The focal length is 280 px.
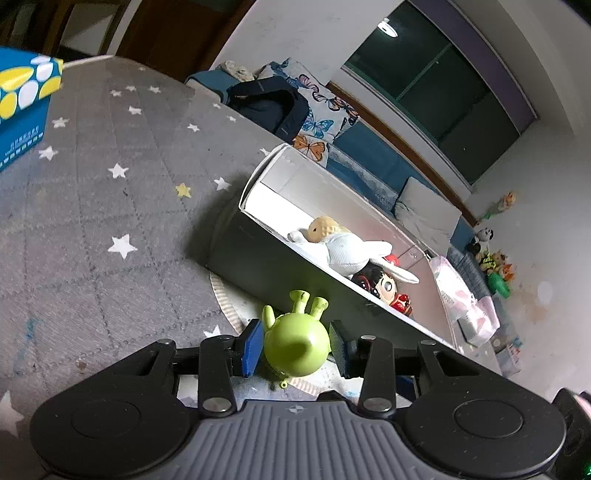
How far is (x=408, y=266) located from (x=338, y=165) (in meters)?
1.51

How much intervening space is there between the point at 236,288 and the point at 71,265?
0.464 ft

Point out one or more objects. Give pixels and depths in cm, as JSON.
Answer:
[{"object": "bench", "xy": [92, 222], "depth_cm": 17.8}, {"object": "green toy", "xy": [296, 347], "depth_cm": 18.1}]

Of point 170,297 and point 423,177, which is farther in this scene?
point 423,177

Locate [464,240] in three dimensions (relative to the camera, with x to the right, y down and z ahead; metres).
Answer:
(1.567, -0.190, 2.246)

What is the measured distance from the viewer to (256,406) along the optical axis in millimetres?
61

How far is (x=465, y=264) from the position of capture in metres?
2.15

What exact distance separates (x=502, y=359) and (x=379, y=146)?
5.827 ft

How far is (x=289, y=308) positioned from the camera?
9.41 inches

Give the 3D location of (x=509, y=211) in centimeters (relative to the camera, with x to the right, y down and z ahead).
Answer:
(210.6, -49.4, 210.3)

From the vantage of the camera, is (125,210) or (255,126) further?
(255,126)

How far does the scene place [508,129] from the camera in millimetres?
2169

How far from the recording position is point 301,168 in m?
0.35

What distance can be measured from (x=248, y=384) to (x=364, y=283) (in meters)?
0.16

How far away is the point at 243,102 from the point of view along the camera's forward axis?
1.09 meters

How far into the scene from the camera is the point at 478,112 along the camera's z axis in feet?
7.05

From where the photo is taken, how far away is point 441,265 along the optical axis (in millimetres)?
497

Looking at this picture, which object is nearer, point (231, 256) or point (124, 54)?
point (231, 256)
